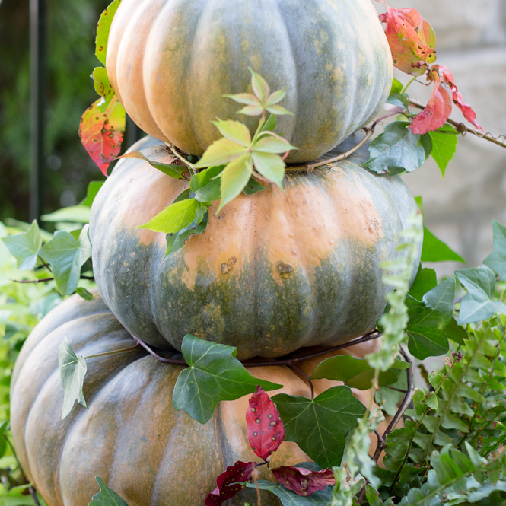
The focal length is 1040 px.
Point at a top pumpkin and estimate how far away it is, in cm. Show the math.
Position in the image: (242, 33)
Endpoints: (109, 43), (390, 55)
Apparent span = sqrt((390 - 109)^2 + (55 - 43)^2) = 281 px
Physical span: about 24.1 cm
Depth = focal length * physical span / apparent span = 1040 * 24.1 / 281 = 89.2 cm
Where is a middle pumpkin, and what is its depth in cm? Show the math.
Position in the image: (250, 259)
Endpoints: (93, 262), (417, 259)
Apparent span = sqrt((417 - 93)^2 + (262 - 259)^2) = 324 px
Physical span: about 28.6 cm
Depth = focal length * physical span / apparent span = 1040 * 28.6 / 324 = 91.8 cm
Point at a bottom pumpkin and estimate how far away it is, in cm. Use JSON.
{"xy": [138, 437], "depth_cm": 95.8}
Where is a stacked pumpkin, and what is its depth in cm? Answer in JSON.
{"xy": [229, 264], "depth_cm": 90.0}
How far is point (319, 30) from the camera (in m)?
0.874
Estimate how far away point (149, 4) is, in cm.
92.0
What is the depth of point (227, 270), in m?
0.900
